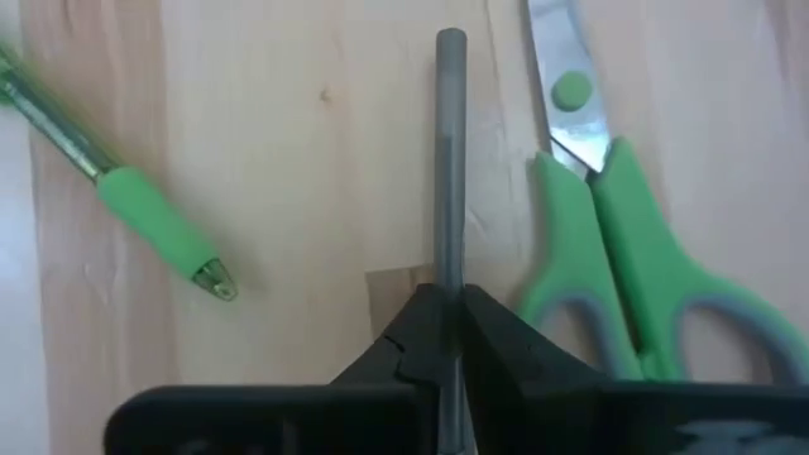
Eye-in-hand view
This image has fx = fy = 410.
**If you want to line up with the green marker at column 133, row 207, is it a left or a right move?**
Easy: left.

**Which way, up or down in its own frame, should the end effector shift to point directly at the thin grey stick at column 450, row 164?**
For pointing at the thin grey stick at column 450, row 164, the required vertical shift in the tool frame is up.

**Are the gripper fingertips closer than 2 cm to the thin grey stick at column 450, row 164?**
No

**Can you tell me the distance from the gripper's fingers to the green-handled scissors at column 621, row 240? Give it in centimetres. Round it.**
The fingertips are 5 cm from the green-handled scissors at column 621, row 240.

